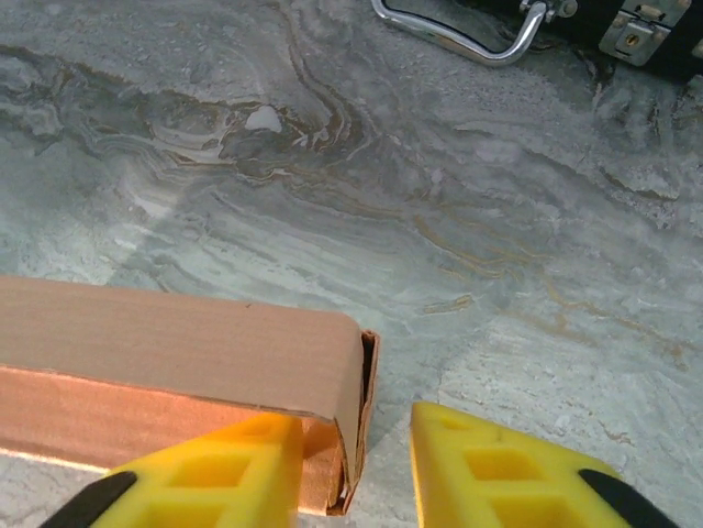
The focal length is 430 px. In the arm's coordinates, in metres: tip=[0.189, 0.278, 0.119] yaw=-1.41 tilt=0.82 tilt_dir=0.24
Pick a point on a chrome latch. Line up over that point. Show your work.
Chrome latch: pixel (643, 24)
Going straight down, the gripper lands at: (377, 429)
Error right in the image ~ 0.142 m
Error up in the image ~ 0.189 m
Image right, in the arm's axes = (cos(yaw), sin(yaw)) = (cos(-1.41), sin(-1.41)) = (0.160, -0.987)
Image up, in the arm's axes = (-sin(yaw), cos(yaw)) = (0.987, 0.160)
Move = error right * image right + error up * image up = 0.142 * (0.160, -0.987) + 0.189 * (0.987, 0.160) = (0.209, -0.110) m
New position = tip + move = (0.189, 0.278) + (0.209, -0.110) = (0.398, 0.168) m
Distance to move = sqrt(0.209**2 + (-0.110)**2) = 0.236 m
Lined up to begin with (within 0.02 m)? 0.236 >= 0.02, so no
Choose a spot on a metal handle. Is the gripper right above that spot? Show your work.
Metal handle: pixel (431, 30)
Going straight down, the gripper lands at: (377, 429)
Error right in the image ~ 0.040 m
Error up in the image ~ 0.220 m
Image right, in the arm's axes = (cos(yaw), sin(yaw)) = (cos(-1.41), sin(-1.41)) = (0.160, -0.987)
Image up, in the arm's axes = (-sin(yaw), cos(yaw)) = (0.987, 0.160)
Move = error right * image right + error up * image up = 0.040 * (0.160, -0.987) + 0.220 * (0.987, 0.160) = (0.224, -0.004) m
New position = tip + move = (0.189, 0.278) + (0.224, -0.004) = (0.413, 0.274) m
Distance to move = sqrt(0.224**2 + (-0.004)**2) = 0.224 m
Lined up (within 0.02 m)? 0.224 >= 0.02, so no
